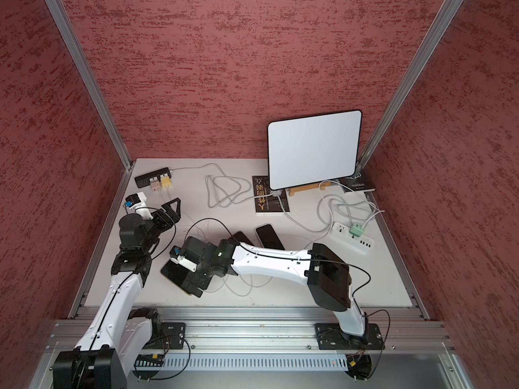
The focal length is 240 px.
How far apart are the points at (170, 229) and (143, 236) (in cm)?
9.9
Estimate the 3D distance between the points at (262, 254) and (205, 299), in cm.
40.5
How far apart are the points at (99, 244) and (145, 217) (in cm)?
43.9
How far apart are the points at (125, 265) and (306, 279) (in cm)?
41.7
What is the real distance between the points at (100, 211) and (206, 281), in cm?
60.2
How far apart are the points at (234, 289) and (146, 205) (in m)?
0.421
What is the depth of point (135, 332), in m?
0.578
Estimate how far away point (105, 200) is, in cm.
106.4
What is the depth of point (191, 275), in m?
0.708
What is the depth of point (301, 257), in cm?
50.4
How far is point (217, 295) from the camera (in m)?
0.835
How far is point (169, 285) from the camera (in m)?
0.856
